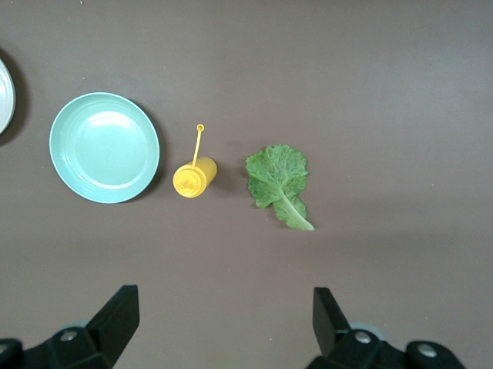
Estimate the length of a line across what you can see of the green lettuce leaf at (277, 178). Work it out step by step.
Real span ≈ 13.8 cm
Edge pixels: (274, 146), (282, 220)
Apparent span = √((282 − 274)² + (220 − 146)²) = 74 px
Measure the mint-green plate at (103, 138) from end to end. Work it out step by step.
Real span ≈ 19.7 cm
Edge pixels: (64, 107), (144, 187)
Apparent span = √((144 − 64)² + (187 − 107)²) = 113 px
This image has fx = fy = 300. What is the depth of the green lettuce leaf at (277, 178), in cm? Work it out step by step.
Distance from the camera = focal length × real span / apparent span = 300 × 13.8 / 74 = 55.9 cm
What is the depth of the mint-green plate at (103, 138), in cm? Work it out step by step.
Distance from the camera = focal length × real span / apparent span = 300 × 19.7 / 113 = 52.3 cm
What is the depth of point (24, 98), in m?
0.542
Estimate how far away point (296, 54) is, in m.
0.523
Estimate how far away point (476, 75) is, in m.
0.526
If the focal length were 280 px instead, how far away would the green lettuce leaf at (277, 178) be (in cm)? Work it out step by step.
Distance from the camera = focal length × real span / apparent span = 280 × 13.8 / 74 = 52.2 cm
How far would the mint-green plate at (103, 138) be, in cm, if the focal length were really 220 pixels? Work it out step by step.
Distance from the camera = focal length × real span / apparent span = 220 × 19.7 / 113 = 38.4 cm
